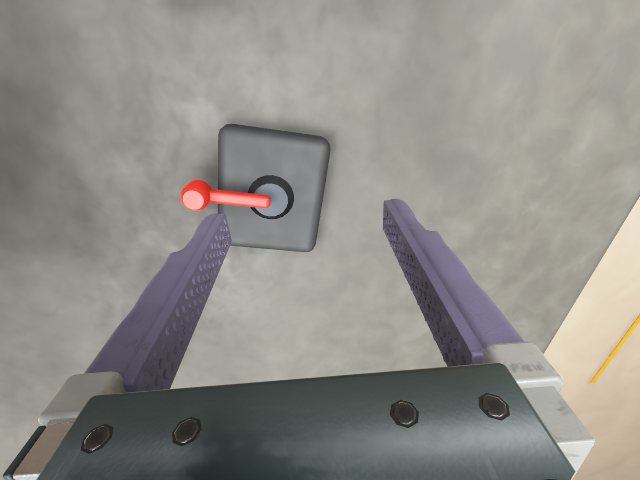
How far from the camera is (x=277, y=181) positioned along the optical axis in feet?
1.126

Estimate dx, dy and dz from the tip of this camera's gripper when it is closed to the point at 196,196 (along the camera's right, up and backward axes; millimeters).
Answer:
(-115, 33, -147)

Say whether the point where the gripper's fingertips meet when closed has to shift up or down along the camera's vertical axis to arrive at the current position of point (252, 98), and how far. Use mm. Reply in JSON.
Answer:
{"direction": "up", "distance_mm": 139}

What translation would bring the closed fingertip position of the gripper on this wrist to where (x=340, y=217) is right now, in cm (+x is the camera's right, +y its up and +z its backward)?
(3.3, 1.9, -23.6)

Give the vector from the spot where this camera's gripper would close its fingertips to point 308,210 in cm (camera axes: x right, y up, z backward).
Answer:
(-0.6, 2.4, -19.9)

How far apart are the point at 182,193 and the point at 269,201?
0.282ft

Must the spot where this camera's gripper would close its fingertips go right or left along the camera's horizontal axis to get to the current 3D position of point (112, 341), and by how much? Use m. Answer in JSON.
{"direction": "left", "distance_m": 0.050}

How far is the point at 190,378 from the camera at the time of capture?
0.507 metres

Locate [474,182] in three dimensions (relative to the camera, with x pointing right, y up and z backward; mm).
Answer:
(193, 72, -398)

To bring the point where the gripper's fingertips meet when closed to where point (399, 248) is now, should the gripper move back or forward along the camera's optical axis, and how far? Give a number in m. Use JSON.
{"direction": "back", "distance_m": 0.031}

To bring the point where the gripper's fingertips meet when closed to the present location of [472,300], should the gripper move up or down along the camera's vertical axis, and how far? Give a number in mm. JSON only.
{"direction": "down", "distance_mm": 27}

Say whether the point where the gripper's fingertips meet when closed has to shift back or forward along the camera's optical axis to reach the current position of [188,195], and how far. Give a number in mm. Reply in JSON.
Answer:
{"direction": "forward", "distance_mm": 146}

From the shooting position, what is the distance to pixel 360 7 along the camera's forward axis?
307mm

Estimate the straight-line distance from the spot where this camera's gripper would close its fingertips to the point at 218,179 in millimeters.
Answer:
215

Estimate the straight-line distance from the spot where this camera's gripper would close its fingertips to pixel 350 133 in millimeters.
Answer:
225

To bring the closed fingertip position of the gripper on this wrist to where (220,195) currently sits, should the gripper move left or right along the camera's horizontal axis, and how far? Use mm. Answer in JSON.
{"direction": "left", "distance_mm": 96}

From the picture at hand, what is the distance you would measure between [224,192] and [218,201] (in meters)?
0.011

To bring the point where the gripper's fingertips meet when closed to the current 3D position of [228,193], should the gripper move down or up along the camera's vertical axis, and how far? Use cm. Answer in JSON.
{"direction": "up", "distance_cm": 3.8}

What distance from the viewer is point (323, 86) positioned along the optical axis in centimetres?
33.5
